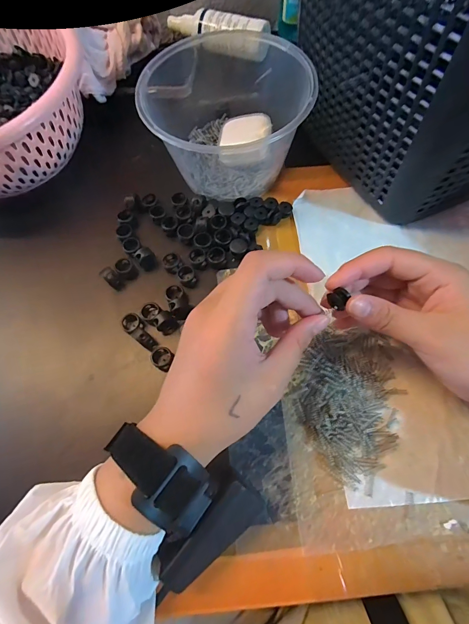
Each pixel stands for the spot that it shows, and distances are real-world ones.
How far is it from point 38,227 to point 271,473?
1.172ft

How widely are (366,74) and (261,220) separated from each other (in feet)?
0.428

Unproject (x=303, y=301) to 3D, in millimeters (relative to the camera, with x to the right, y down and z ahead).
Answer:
(44, -6, 204)

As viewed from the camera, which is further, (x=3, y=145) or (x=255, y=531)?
(x=3, y=145)

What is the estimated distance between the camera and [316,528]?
0.217 metres

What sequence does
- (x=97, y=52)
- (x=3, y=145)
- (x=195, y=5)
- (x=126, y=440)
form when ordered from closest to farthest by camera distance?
(x=126, y=440), (x=3, y=145), (x=97, y=52), (x=195, y=5)

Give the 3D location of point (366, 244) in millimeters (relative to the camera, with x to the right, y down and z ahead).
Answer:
(121, -62, 297)

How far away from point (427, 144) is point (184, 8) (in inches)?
14.76

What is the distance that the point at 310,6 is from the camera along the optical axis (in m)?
0.254

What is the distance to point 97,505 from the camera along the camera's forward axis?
17.7 centimetres

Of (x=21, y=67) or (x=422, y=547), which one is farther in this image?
(x=21, y=67)

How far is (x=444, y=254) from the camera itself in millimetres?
289

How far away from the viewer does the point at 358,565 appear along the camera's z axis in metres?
0.208

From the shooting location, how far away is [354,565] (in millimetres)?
209

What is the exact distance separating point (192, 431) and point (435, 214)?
0.937ft

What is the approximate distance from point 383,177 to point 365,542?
0.276 meters

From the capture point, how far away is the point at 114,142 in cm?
38.0

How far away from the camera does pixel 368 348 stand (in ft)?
0.851

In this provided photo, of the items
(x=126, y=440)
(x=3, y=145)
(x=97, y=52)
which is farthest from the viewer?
(x=97, y=52)

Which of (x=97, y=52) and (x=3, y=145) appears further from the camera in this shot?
(x=97, y=52)

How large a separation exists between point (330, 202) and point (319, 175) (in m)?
0.041

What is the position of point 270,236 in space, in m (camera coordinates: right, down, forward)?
(0.034, -0.072, 0.307)

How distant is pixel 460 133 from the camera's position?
21.1 cm
